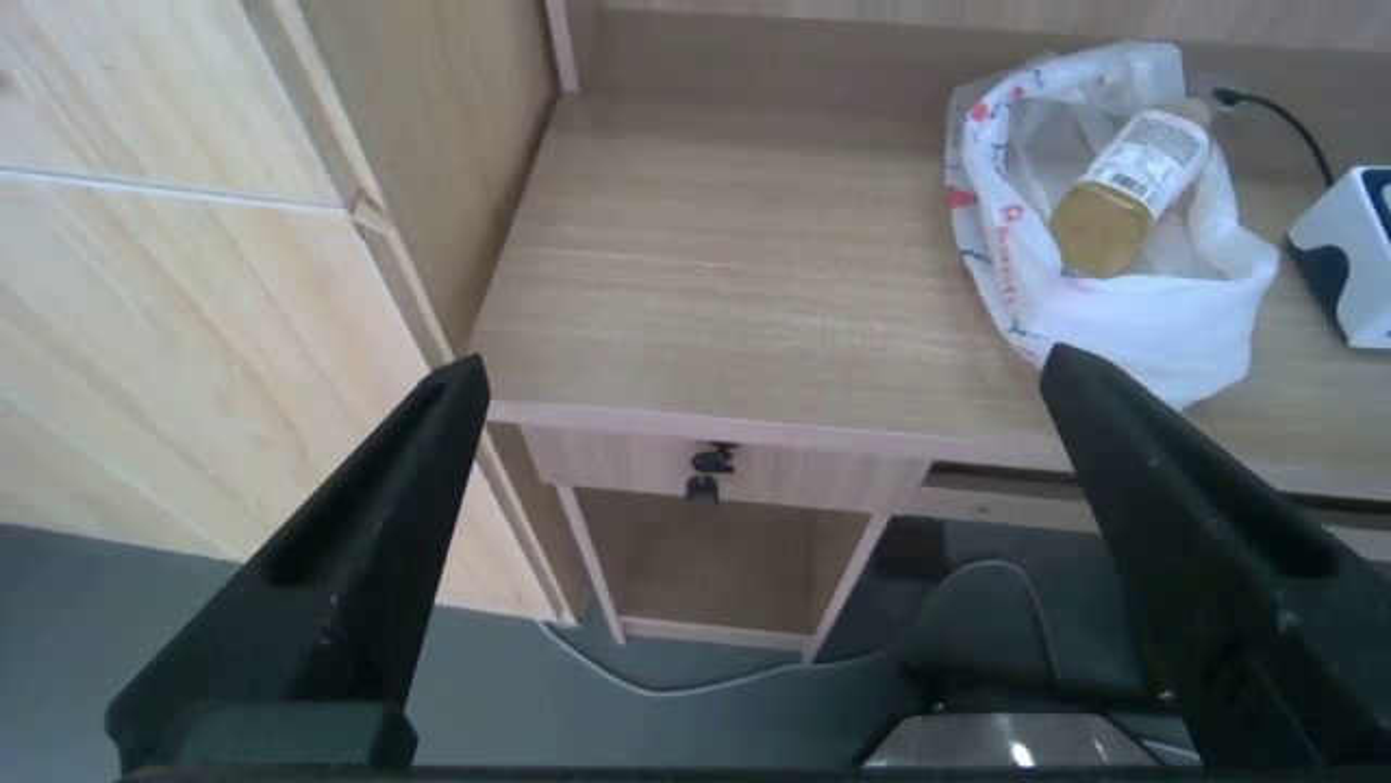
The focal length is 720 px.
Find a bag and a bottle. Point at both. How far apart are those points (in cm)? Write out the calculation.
Bag: at (1161, 318), depth ≈ 40.1 cm
Bottle: at (1137, 177), depth ≈ 49.3 cm
Gap across the image ≈ 11.7 cm
Depth gap = 49.3 - 40.1 = 9.2 cm
Straight-line distance = √(gap across the image² + depth gap²) = √(11.7² + 9.2²) = 14.9 cm
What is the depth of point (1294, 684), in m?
0.074
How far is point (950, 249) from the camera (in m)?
0.538
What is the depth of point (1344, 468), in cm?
44.3
